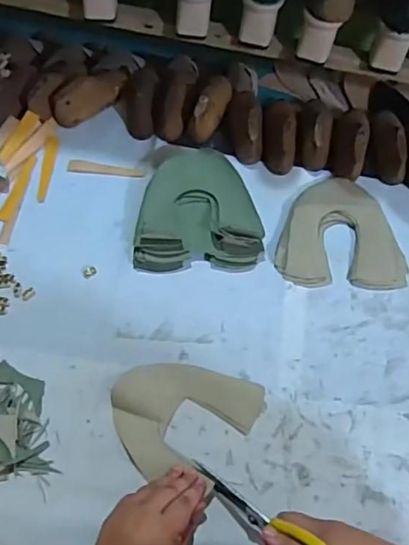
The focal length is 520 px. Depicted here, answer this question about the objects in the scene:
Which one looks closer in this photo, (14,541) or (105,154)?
(14,541)

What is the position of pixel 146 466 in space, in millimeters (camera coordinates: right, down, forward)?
(-64, 217, 575)

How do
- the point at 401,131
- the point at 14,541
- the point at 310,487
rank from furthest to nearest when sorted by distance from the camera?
the point at 401,131 → the point at 310,487 → the point at 14,541

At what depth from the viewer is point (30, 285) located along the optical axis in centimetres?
68.0

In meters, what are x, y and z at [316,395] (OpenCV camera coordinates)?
(0.136, 0.150, 0.629)

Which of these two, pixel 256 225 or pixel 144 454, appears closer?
pixel 144 454

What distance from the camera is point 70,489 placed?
0.560 metres

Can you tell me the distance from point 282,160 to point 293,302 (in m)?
0.226

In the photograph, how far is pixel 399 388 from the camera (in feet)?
2.095

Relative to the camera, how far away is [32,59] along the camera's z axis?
38.42 inches

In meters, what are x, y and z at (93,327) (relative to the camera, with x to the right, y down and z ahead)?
(-0.141, 0.071, 0.659)

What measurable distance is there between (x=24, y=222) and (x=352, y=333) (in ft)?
1.543

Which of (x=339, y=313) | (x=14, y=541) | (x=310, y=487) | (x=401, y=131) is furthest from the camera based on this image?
(x=401, y=131)

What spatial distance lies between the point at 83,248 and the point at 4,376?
7.85 inches

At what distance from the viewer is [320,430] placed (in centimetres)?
60.8

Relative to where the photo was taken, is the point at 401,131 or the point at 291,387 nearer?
the point at 291,387

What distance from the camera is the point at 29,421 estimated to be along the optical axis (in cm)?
59.0

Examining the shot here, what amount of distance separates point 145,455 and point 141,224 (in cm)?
29.6

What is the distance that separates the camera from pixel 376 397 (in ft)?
2.071

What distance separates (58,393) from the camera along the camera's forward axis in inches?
24.11

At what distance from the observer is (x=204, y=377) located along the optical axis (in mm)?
625

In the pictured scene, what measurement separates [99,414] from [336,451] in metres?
0.278

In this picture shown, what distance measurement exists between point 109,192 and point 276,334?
1.042 feet
